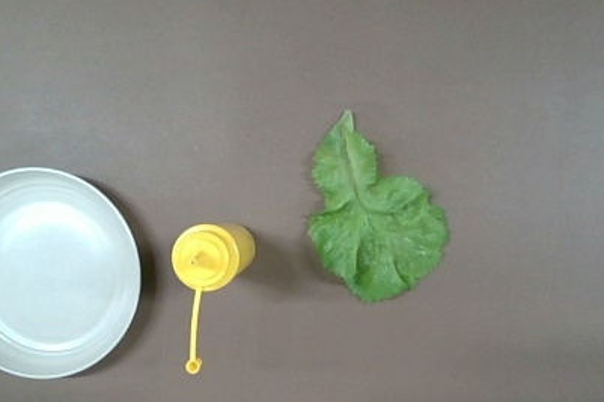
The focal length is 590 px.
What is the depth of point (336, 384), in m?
0.55
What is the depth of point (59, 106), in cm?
55.4
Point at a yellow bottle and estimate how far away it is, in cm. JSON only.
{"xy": [213, 253], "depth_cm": 39.9}
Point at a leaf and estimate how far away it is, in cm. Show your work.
Pixel: (380, 234)
Edge pixels: (313, 164), (423, 276)
Span in the image = √((423 − 313)² + (276 − 164)²) = 157 px
Actual span ≈ 14.3 cm
Distance = focal length × actual span ÷ span in the image = 590 × 14.3 ÷ 157 = 53.7 cm
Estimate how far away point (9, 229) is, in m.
0.56
